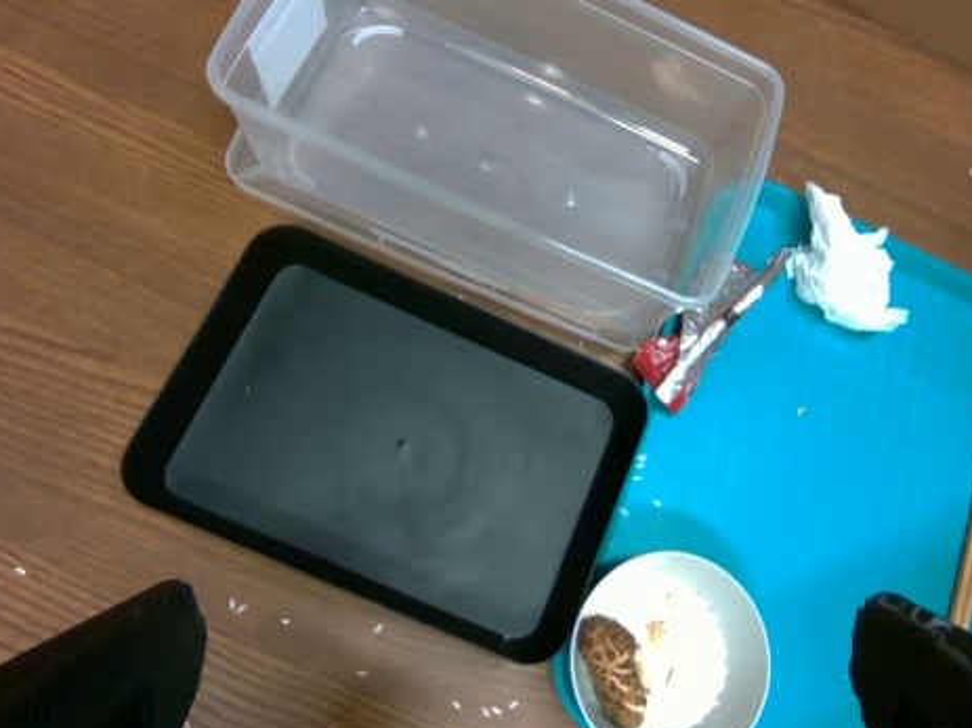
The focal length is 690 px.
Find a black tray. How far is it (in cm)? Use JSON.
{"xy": [383, 437], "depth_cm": 43.1}
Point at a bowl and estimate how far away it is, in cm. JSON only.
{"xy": [662, 569], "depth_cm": 43.7}
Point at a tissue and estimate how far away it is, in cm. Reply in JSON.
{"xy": [838, 269], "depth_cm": 48.7}
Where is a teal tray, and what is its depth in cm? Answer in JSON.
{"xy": [815, 496], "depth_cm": 47.8}
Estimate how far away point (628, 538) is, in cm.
44.6
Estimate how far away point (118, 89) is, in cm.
45.5
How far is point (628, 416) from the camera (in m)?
0.463
